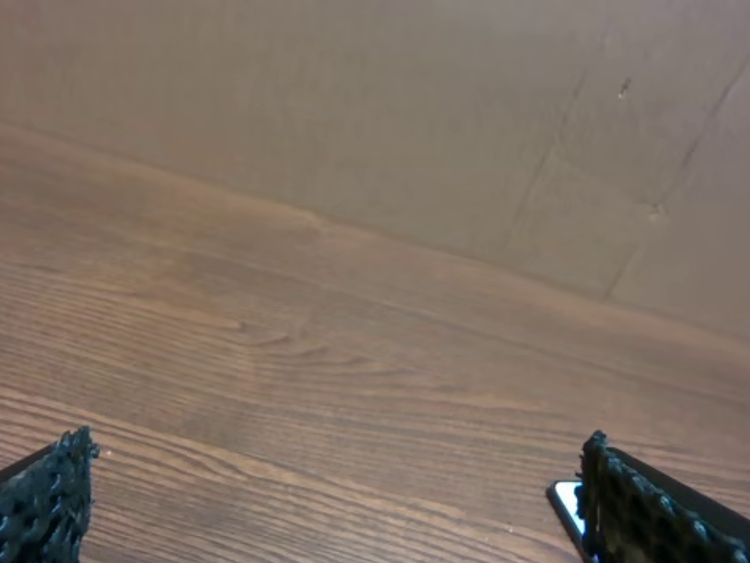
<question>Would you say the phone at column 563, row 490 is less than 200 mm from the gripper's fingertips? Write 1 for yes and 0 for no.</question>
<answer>0</answer>
